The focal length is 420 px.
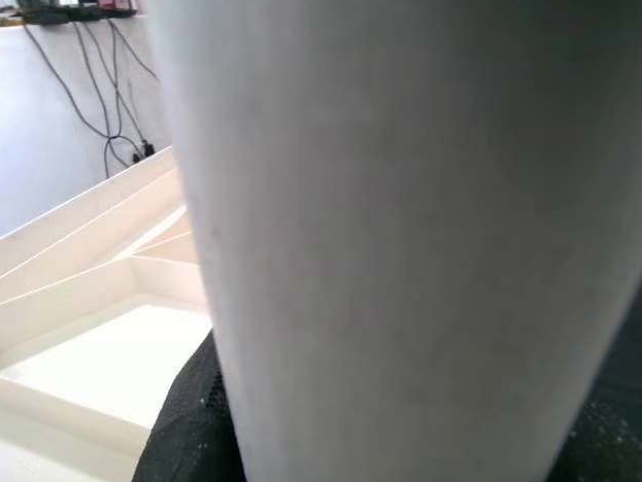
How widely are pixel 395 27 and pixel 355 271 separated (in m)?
0.026

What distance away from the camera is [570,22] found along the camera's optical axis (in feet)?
0.123

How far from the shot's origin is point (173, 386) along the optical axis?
6.7cm

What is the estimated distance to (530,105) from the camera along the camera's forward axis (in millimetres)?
41

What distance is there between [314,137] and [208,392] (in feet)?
0.146

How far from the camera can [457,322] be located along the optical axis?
52 mm

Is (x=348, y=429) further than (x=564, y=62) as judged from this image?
Yes

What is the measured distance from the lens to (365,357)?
0.055m

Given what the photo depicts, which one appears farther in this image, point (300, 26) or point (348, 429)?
point (348, 429)

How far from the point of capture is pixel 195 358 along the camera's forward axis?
2.87 inches

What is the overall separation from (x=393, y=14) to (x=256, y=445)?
0.194 ft

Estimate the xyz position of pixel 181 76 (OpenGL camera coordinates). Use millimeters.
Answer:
(-15, 18, -46)

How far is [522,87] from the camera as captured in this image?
0.040m

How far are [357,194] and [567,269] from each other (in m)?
0.028

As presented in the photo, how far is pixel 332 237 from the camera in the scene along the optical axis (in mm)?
48

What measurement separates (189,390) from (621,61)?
70mm

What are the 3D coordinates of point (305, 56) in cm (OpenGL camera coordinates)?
(-0.1, 1.8, -4.1)

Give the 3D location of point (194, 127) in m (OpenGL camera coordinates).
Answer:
(-0.015, 0.013, -0.048)

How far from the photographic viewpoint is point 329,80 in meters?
0.041

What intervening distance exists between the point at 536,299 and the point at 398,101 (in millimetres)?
30
